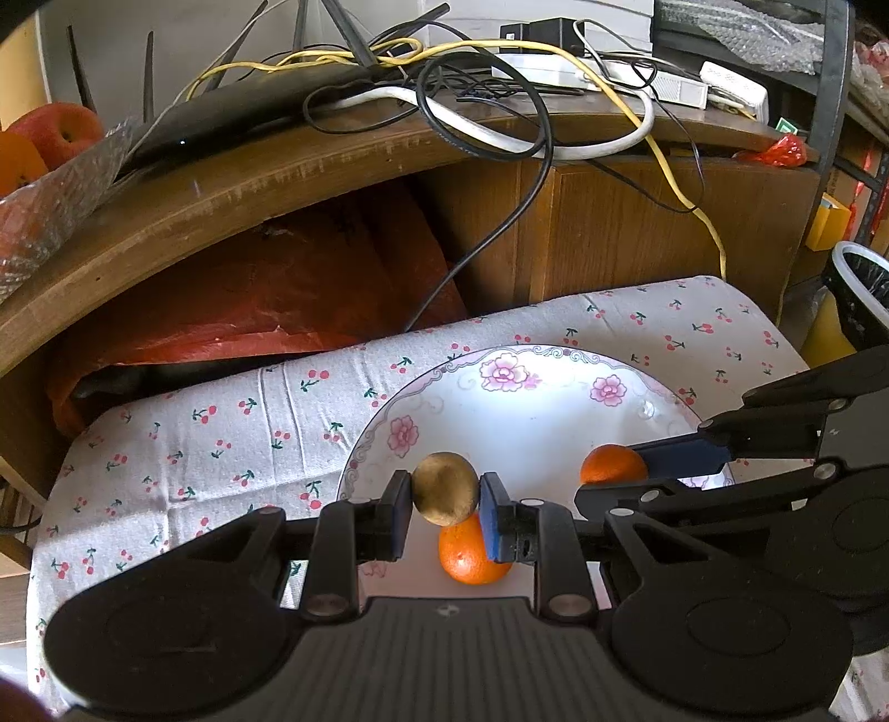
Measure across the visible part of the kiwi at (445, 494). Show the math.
Physical size ≈ 2.8 cm
Opposite edges: (441, 452), (449, 525)
Apparent size = √((449 - 441)² + (525 - 452)²) = 73 px
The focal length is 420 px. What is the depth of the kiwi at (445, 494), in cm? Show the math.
Distance from the camera = focal length × physical size / apparent size = 420 × 2.8 / 73 = 16.1 cm
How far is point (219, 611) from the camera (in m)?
0.05
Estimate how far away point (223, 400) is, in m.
0.24
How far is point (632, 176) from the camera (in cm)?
23.5
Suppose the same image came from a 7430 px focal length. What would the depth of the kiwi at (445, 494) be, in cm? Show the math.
Distance from the camera = focal length × physical size / apparent size = 7430 × 2.8 / 73 = 285.0 cm
